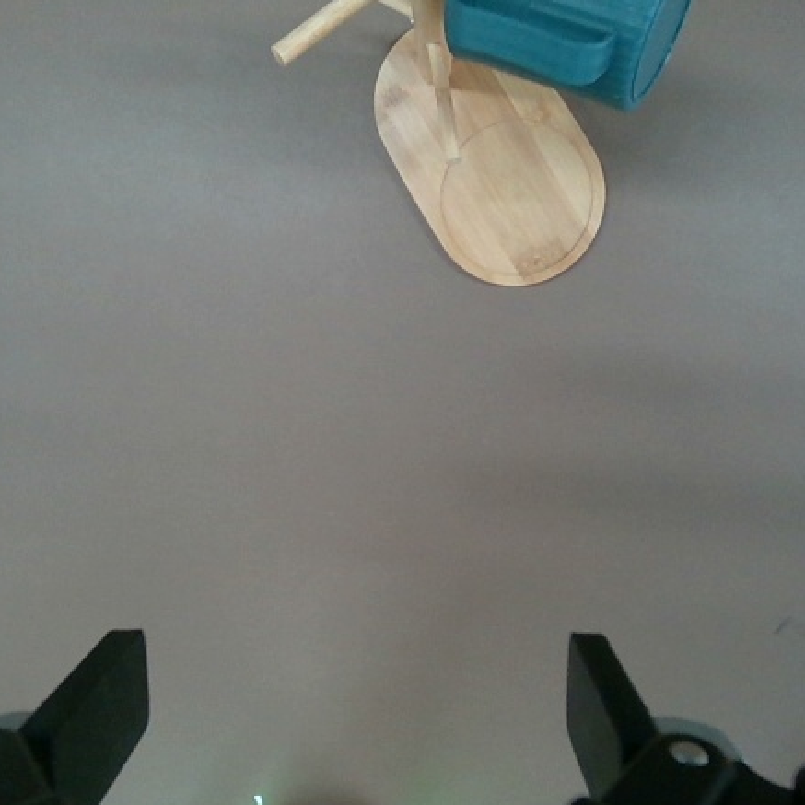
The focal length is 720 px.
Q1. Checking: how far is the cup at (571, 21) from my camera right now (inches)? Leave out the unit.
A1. 12.5

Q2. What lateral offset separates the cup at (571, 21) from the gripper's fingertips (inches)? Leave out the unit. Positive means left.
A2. -3.4

